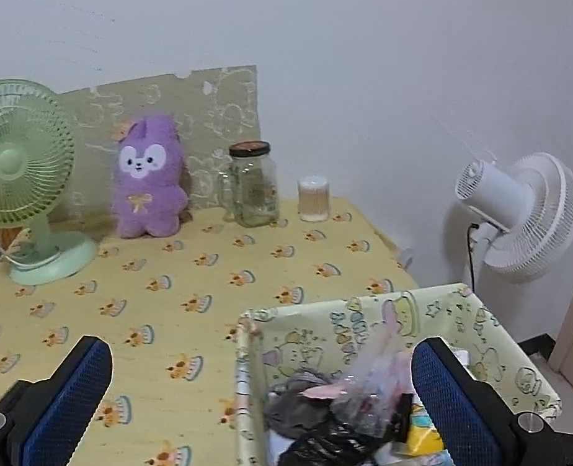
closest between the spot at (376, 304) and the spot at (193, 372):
the spot at (376, 304)
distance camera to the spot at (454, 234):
0.92 m
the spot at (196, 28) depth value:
0.64 m
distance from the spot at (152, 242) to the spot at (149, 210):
0.06 m
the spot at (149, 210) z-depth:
0.64 m
